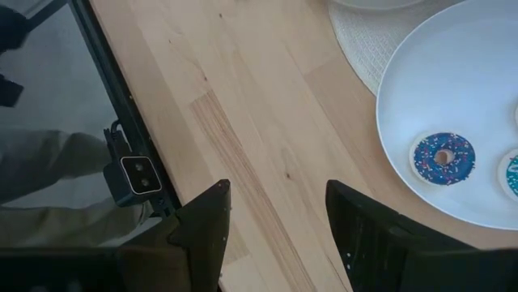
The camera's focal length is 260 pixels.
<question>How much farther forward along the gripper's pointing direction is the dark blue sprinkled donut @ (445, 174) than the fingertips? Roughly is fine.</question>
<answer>10 cm.</answer>
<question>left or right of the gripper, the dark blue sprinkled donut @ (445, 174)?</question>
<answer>Right.</answer>
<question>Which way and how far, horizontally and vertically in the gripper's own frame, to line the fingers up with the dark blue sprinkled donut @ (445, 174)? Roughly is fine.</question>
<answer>Right 15 cm, down 5 cm.</answer>
